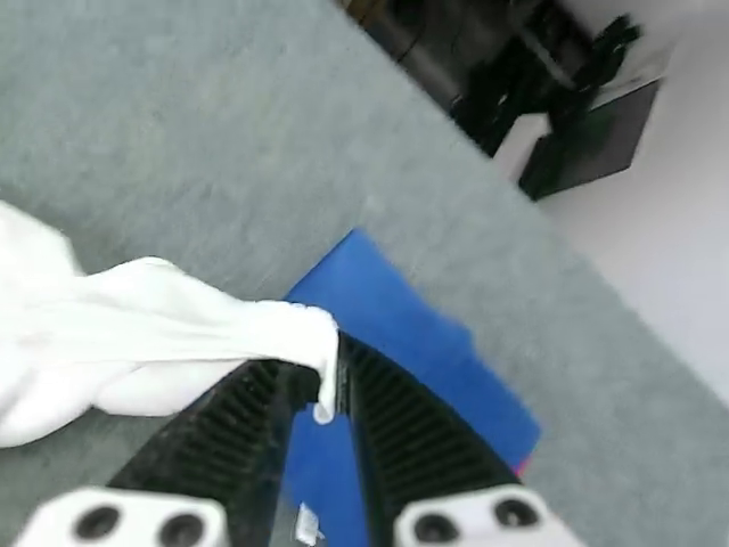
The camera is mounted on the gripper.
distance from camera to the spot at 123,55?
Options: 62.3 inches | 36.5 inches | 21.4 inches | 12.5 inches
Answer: 12.5 inches
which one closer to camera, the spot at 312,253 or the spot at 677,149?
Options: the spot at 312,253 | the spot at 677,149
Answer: the spot at 312,253
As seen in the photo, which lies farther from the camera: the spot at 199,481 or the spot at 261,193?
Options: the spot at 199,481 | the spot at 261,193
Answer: the spot at 261,193
